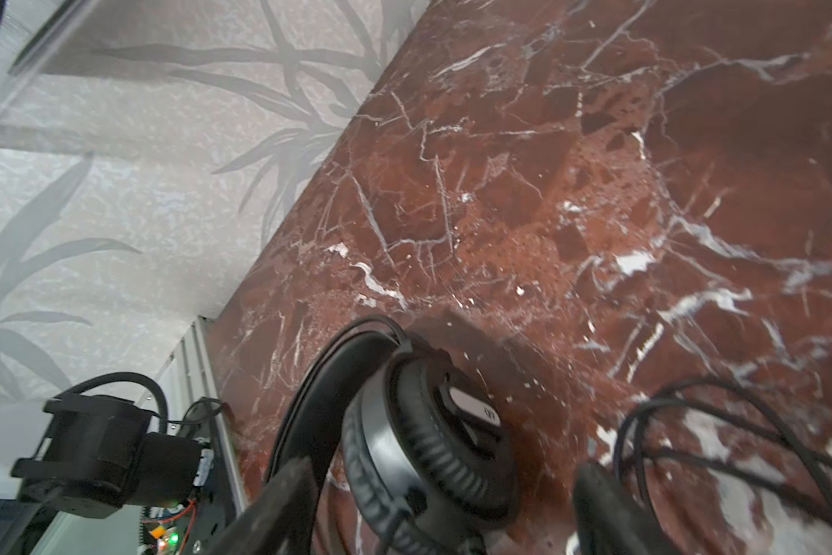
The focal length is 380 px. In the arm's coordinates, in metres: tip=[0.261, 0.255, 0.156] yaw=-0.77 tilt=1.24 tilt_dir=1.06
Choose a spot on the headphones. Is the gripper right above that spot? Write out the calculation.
Headphones: at (385, 401)
Spot straight below the gripper: (612, 533)
Offset right in the image ≈ -0.062 m
Offset up in the image ≈ 0.046 m
Image right, in the arm's axes = (cos(yaw), sin(yaw)) = (cos(-0.77), sin(-0.77)) = (0.718, -0.696)
Image up, in the arm's axes = (-sin(yaw), cos(yaw)) = (0.696, 0.718)
Move = offset right × image right + offset up × image up = -0.062 × (0.718, -0.696) + 0.046 × (0.696, 0.718) = (-0.013, 0.076) m
Target = tip + move = (0.261, 0.255) + (-0.013, 0.076) = (0.248, 0.331) m
Length of the move = √((-0.013)² + 0.076²) = 0.077 m
Lined up (within 0.02 m)? 0.077 ≥ 0.02, so no
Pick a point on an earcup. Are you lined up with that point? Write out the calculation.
Earcup: at (412, 542)
Spot straight below the gripper: (612, 533)
Offset right in the image ≈ -0.064 m
Offset up in the image ≈ -0.005 m
Image right, in the arm's axes = (cos(yaw), sin(yaw)) = (cos(-0.77), sin(-0.77)) = (0.718, -0.696)
Image up, in the arm's axes = (-sin(yaw), cos(yaw)) = (0.696, 0.718)
Move = offset right × image right + offset up × image up = -0.064 × (0.718, -0.696) + (-0.005) × (0.696, 0.718) = (-0.049, 0.041) m
Target = tip + move = (0.261, 0.255) + (-0.049, 0.041) = (0.212, 0.296) m
Length of the move = √((-0.049)² + 0.041²) = 0.064 m
Lined up (within 0.02 m)? 0.064 ≥ 0.02, so no
